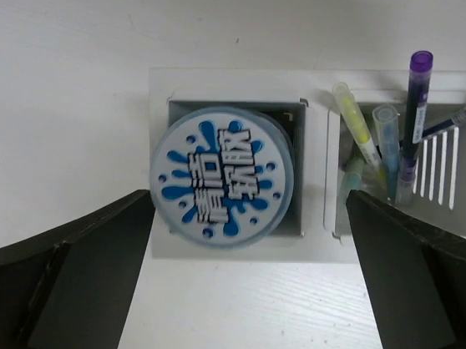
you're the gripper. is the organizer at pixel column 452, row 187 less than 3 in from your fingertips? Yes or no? no
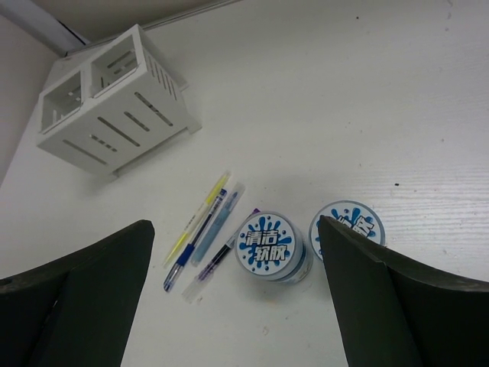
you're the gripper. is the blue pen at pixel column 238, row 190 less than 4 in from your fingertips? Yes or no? no
